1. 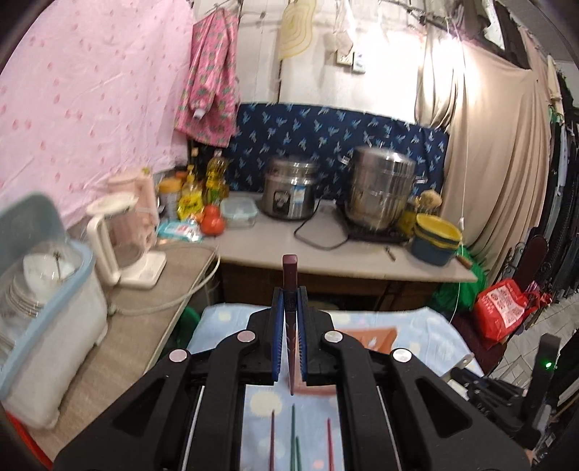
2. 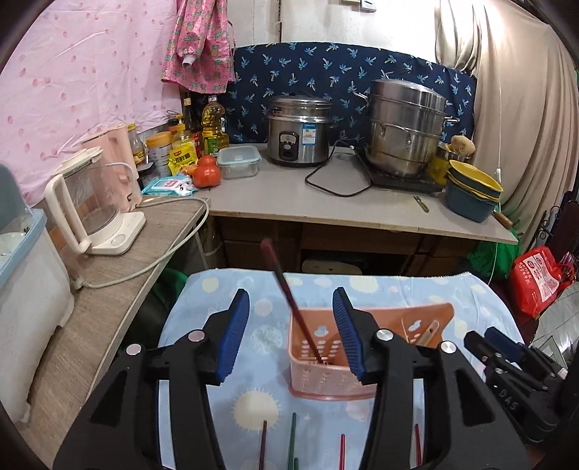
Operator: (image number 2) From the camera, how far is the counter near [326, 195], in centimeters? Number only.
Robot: 64.0
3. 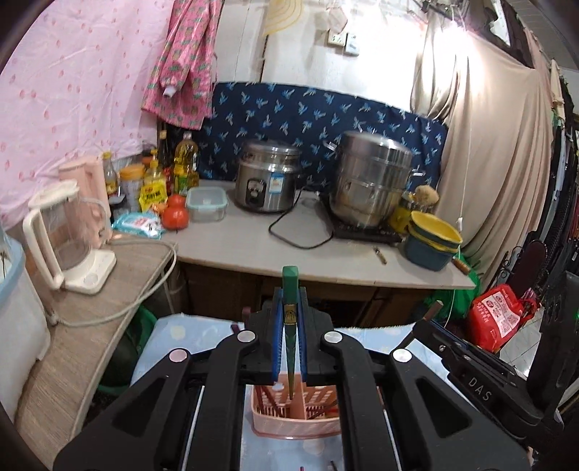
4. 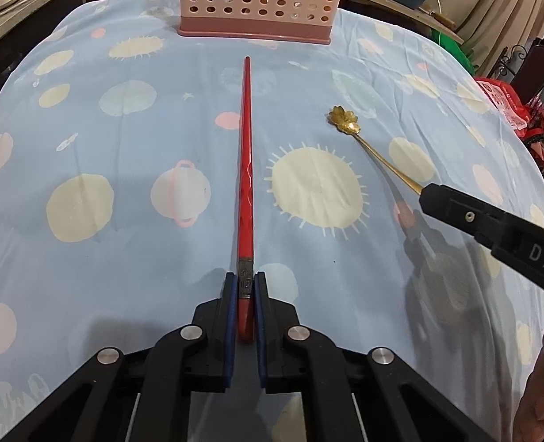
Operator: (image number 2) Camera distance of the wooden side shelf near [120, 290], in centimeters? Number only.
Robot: 30.6
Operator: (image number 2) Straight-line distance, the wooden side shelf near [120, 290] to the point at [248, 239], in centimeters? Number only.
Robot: 49.8
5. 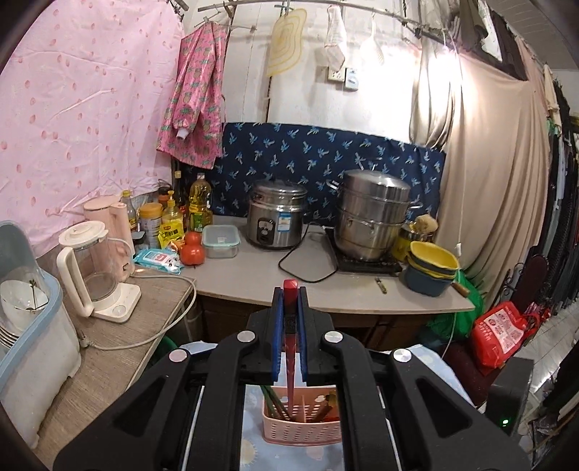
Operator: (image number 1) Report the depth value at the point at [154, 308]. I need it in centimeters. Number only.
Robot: 42.7
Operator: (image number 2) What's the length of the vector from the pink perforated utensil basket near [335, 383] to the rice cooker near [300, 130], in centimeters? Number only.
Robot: 71.9
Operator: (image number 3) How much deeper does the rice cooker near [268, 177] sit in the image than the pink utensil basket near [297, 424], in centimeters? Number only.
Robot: 57.7
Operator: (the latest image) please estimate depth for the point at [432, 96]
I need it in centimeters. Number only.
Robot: 83.1
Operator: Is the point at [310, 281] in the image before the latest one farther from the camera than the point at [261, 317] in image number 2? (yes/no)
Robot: no
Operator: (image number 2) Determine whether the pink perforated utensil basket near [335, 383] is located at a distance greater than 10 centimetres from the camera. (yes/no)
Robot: yes
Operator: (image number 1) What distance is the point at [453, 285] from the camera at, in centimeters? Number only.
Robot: 84.2
